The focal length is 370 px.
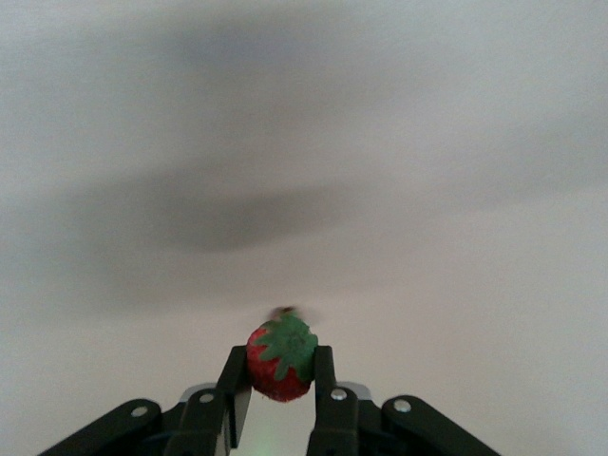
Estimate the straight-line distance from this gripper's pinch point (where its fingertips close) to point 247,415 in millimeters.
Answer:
324

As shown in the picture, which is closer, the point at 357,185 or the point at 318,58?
the point at 318,58

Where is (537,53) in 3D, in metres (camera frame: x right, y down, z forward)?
(0.140, -0.107, 0.221)

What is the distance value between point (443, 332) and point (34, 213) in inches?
14.65

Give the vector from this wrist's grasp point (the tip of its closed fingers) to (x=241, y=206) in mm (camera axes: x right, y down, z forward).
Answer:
(-39, -77, 119)

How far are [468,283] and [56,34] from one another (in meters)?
0.351

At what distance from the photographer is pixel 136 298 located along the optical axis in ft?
1.106

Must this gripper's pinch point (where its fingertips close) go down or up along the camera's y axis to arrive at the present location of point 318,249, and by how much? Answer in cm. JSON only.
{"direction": "up", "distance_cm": 4.3}

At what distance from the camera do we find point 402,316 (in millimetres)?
346

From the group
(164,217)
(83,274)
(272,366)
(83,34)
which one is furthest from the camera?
(83,274)

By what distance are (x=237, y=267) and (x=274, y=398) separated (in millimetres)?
180

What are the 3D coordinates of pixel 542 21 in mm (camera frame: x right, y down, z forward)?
(137, -121, 212)

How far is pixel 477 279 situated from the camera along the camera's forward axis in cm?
32.0

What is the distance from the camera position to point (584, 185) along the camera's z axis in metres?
0.269

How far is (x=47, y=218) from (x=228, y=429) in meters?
0.260

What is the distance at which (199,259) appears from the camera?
1.021ft

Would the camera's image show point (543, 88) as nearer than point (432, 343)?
Yes

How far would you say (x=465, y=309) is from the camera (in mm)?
340

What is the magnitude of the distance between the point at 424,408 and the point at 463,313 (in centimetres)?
26.2

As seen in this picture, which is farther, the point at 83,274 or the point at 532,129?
the point at 83,274

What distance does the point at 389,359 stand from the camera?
38.0 centimetres

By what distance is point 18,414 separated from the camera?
1.460 feet

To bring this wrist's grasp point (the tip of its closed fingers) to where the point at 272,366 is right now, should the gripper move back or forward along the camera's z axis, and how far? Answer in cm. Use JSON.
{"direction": "back", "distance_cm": 2.4}

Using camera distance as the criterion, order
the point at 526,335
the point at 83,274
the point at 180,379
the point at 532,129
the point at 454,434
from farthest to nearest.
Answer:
the point at 180,379 > the point at 526,335 > the point at 83,274 > the point at 532,129 > the point at 454,434

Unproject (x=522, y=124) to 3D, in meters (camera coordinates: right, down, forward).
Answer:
(0.145, -0.070, 0.245)

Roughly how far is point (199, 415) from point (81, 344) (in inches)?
13.33

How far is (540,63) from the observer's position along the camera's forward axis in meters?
0.224
